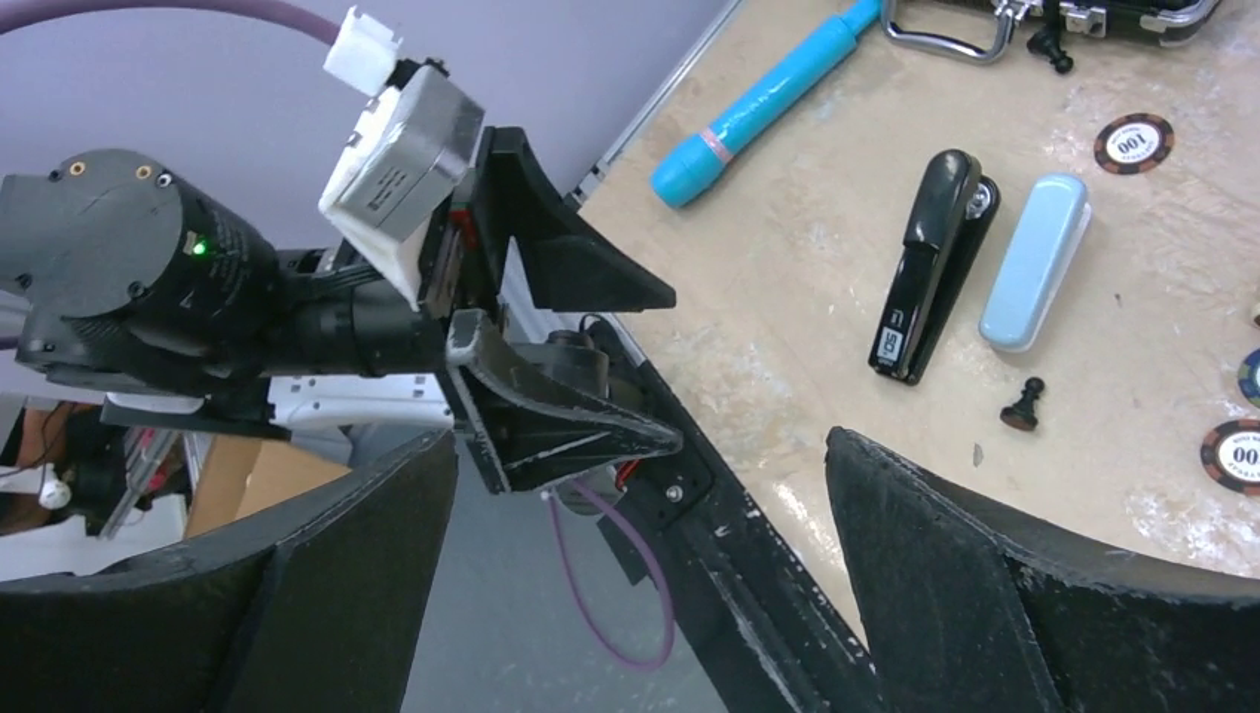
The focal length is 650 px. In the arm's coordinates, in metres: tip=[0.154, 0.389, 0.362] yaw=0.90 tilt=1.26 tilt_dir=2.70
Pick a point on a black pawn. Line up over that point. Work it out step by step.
Black pawn: at (1021, 412)
Going straight down, the gripper lands at: (947, 568)
Gap right in the picture ≈ 0.062 m
Gap up in the picture ≈ 0.086 m
Picture right, in the arm's axes = (cos(yaw), sin(yaw)) = (cos(0.90), sin(0.90)) = (0.622, 0.783)
Picture up, in the arm's axes = (-sin(yaw), cos(yaw)) = (-0.783, 0.622)
Move = gap right * picture right + gap up * picture up = 0.062 * (0.622, 0.783) + 0.086 * (-0.783, 0.622) = (-0.029, 0.102) m
New position = tip + move = (0.154, 0.389) + (-0.029, 0.102) = (0.125, 0.491) m
Distance to move = sqrt((-0.029)^2 + 0.102^2) = 0.106 m
Already lined up (within 0.02 m)? 0.106 >= 0.02, so no
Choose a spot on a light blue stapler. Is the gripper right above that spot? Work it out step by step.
Light blue stapler: at (1052, 223)
Going straight down, the gripper lands at: (947, 568)
Gap right in the picture ≈ 0.101 m
Gap up in the picture ≈ 0.183 m
Picture right, in the arm's axes = (cos(yaw), sin(yaw)) = (cos(0.90), sin(0.90)) = (0.622, 0.783)
Picture up, in the arm's axes = (-sin(yaw), cos(yaw)) = (-0.783, 0.622)
Move = gap right * picture right + gap up * picture up = 0.101 * (0.622, 0.783) + 0.183 * (-0.783, 0.622) = (-0.080, 0.193) m
New position = tip + move = (0.154, 0.389) + (-0.080, 0.193) = (0.074, 0.582) m
Distance to move = sqrt((-0.080)^2 + 0.193^2) = 0.209 m
Lined up (within 0.02 m)? 0.209 >= 0.02, so no
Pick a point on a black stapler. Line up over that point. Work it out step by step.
Black stapler: at (956, 201)
Going straight down, the gripper lands at: (947, 568)
Gap right in the picture ≈ 0.057 m
Gap up in the picture ≈ 0.207 m
Picture right, in the arm's axes = (cos(yaw), sin(yaw)) = (cos(0.90), sin(0.90)) = (0.622, 0.783)
Picture up, in the arm's axes = (-sin(yaw), cos(yaw)) = (-0.783, 0.622)
Move = gap right * picture right + gap up * picture up = 0.057 * (0.622, 0.783) + 0.207 * (-0.783, 0.622) = (-0.127, 0.173) m
New position = tip + move = (0.154, 0.389) + (-0.127, 0.173) = (0.027, 0.562) m
Distance to move = sqrt((-0.127)^2 + 0.173^2) = 0.215 m
Already lined up (within 0.02 m)? 0.215 >= 0.02, so no
